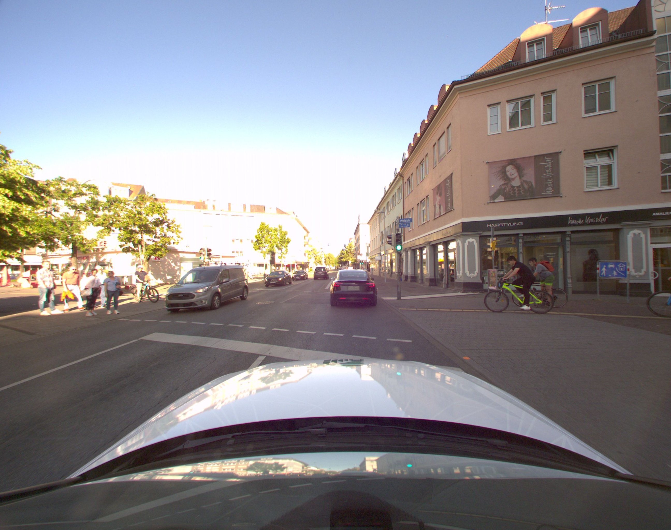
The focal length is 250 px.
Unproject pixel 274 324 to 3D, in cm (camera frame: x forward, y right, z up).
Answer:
(699, -183, -168)

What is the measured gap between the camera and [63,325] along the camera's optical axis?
8.13 meters

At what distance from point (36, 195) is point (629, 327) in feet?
62.2

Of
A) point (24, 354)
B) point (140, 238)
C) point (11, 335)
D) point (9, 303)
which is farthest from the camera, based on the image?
point (140, 238)

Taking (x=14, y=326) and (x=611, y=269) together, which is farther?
(x=611, y=269)

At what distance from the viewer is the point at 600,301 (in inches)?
371

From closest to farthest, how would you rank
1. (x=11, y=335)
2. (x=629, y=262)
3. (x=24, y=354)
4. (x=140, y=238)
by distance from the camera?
(x=24, y=354) → (x=11, y=335) → (x=629, y=262) → (x=140, y=238)

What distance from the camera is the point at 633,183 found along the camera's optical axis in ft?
36.4

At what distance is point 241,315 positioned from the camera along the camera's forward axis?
862 cm

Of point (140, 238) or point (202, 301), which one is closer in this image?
point (202, 301)

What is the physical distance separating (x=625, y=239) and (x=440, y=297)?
8359 mm

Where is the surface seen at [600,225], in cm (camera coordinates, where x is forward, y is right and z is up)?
(1147, 1190, 174)

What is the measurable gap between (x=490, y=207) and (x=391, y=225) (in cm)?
1900

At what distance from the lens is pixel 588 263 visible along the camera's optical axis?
11820 millimetres

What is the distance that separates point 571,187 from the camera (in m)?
11.9

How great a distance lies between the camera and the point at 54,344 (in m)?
6.05

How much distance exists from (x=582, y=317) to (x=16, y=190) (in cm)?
1826

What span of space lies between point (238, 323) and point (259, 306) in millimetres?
3043

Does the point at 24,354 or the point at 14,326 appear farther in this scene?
the point at 14,326

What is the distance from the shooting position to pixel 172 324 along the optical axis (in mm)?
7684

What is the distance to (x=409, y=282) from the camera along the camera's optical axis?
22.8 meters

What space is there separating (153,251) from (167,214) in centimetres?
326

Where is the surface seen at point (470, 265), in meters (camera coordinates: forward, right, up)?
(13.28, 6.90, -0.08)
